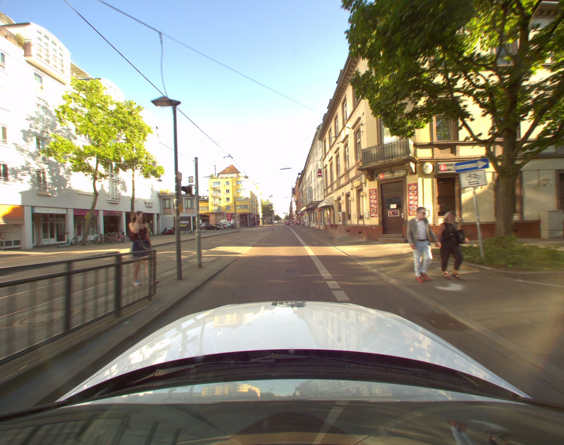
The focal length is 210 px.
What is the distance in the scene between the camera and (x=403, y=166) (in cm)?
1127

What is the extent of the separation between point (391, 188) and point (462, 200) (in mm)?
3351

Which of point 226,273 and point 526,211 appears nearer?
point 226,273

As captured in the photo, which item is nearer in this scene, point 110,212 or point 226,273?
point 226,273

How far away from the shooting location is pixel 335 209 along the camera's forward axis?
21.7 meters

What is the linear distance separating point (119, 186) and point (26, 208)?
10.2 meters

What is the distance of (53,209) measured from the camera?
18.9 m

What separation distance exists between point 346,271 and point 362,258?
2.21m

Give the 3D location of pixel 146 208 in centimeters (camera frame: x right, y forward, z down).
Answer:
(-2074, 3144, -189)

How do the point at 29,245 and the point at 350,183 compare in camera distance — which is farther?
the point at 29,245

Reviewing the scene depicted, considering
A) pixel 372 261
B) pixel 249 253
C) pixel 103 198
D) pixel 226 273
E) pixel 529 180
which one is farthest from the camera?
pixel 103 198

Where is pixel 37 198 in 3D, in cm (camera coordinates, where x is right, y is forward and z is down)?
(-2068, 1756, -186)

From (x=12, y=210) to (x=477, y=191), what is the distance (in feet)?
101

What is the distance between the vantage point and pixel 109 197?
2455 cm

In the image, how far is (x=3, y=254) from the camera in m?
14.9

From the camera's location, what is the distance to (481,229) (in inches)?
421

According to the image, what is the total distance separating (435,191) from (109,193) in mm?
31483

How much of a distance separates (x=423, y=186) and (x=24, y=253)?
27209mm

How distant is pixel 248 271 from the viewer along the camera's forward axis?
6.52 m

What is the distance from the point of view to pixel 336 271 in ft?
21.0

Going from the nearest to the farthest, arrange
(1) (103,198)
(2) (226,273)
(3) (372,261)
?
(2) (226,273) → (3) (372,261) → (1) (103,198)

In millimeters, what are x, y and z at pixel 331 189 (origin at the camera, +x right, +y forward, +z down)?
(4921, 22586, -3353)

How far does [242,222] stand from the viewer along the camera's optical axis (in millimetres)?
75505
